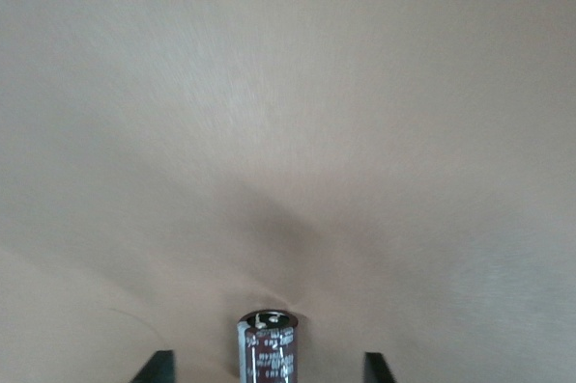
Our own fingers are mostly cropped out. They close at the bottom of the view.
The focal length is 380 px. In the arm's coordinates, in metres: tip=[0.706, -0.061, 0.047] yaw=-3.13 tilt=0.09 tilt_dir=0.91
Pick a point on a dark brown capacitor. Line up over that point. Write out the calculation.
Dark brown capacitor: at (266, 332)
Going straight down, the gripper lands at: (272, 358)
Offset right in the image: about -0.003 m
Offset up in the image: about 0.012 m
Image right, in the arm's axes = (cos(yaw), sin(yaw)) = (cos(-3.13), sin(-3.13)) = (-1.000, -0.012)
Image up, in the arm's axes = (-sin(yaw), cos(yaw)) = (0.012, -1.000)
Move = offset right * image right + offset up * image up = -0.003 * (-1.000, -0.012) + 0.012 * (0.012, -1.000) = (0.003, -0.012) m
Target = tip + move = (0.706, -0.061) + (0.003, -0.012) = (0.709, -0.073) m
Length of the move = sqrt(0.003^2 + (-0.012)^2) = 0.012 m
Lined up before the move (within 0.02 m)? 0.012 < 0.02, so yes
